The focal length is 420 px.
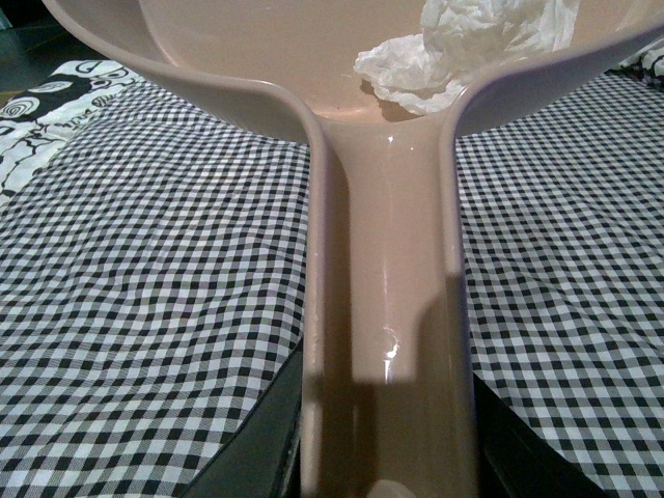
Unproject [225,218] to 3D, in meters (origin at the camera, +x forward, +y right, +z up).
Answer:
(0.560, -0.143, 0.047)

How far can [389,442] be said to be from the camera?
0.078m

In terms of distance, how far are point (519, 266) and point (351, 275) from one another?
0.511 m

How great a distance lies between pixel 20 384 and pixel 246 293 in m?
0.227

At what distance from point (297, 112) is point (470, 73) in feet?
0.244

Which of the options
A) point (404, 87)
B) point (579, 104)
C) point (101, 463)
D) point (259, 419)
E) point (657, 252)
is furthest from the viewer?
point (579, 104)

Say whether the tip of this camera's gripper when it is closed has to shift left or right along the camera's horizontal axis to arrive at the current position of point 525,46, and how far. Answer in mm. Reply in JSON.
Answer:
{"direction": "right", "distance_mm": 52}

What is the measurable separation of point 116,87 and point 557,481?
1443 millimetres

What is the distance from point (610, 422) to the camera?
15.08 inches

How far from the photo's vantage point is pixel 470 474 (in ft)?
0.227

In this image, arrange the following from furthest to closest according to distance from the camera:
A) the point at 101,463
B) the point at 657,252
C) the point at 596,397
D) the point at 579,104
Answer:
the point at 579,104, the point at 657,252, the point at 596,397, the point at 101,463

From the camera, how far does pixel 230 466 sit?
60mm

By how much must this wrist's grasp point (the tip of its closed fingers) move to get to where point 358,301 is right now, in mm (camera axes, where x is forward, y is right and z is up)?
(-13, -3, 11)

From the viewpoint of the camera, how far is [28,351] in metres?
0.418

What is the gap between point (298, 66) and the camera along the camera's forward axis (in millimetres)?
162

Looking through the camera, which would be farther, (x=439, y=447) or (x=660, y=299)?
(x=660, y=299)

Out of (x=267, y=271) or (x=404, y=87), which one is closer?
(x=404, y=87)

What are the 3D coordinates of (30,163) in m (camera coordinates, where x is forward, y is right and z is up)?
(0.855, -0.627, 0.187)

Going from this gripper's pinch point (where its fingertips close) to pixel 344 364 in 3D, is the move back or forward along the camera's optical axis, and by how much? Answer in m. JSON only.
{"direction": "back", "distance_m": 0.021}

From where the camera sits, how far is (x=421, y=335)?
0.082m

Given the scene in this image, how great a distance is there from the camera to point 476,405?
0.074 metres

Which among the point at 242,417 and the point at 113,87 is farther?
the point at 113,87

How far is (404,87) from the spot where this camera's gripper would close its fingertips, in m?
0.089

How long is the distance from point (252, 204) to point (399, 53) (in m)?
0.460

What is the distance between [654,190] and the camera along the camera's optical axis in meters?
0.634

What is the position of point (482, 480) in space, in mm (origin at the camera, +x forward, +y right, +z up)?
(67, 25, -37)

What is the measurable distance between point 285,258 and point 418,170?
40.7cm
